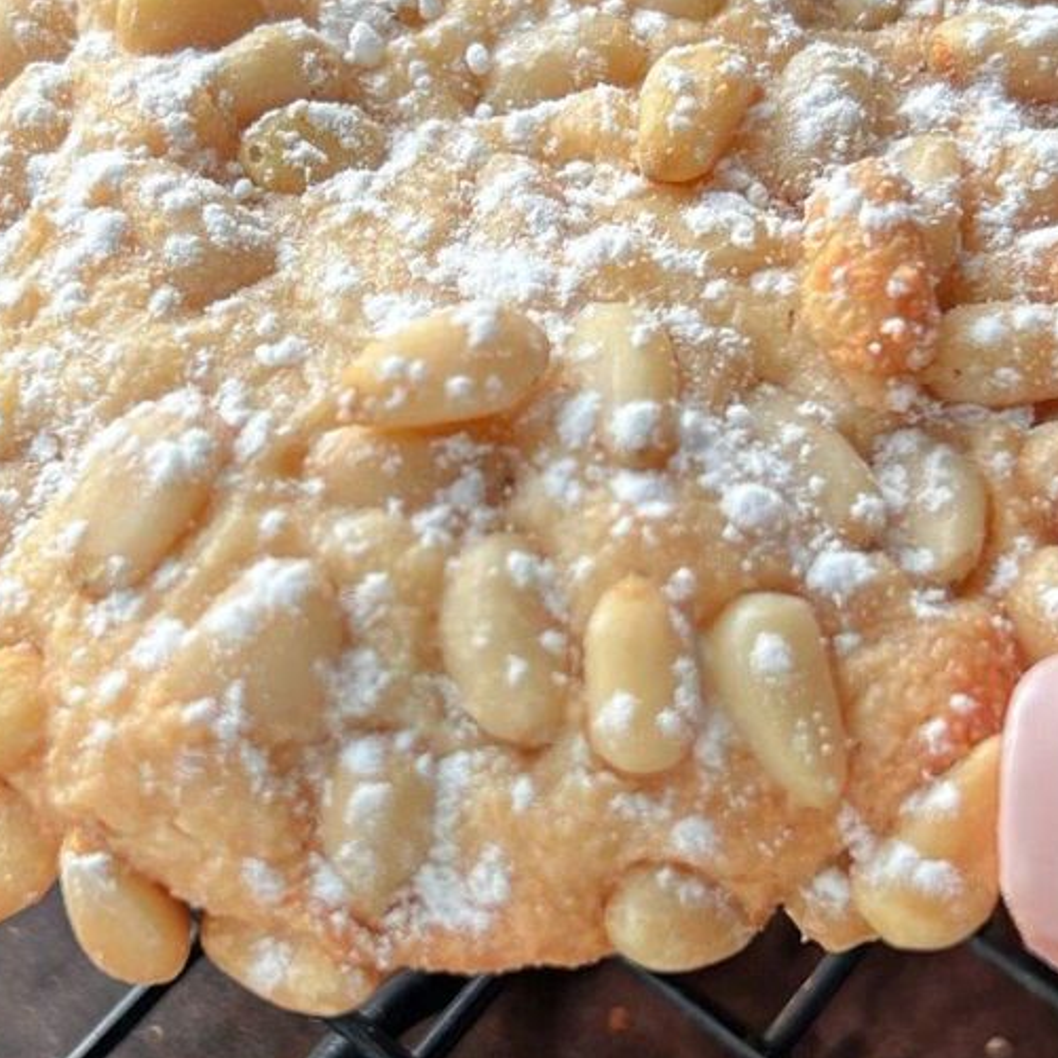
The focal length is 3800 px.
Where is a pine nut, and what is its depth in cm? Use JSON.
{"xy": [938, 858], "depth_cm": 18.2}
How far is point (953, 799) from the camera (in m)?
0.181
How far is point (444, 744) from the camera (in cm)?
18.5
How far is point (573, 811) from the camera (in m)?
0.184
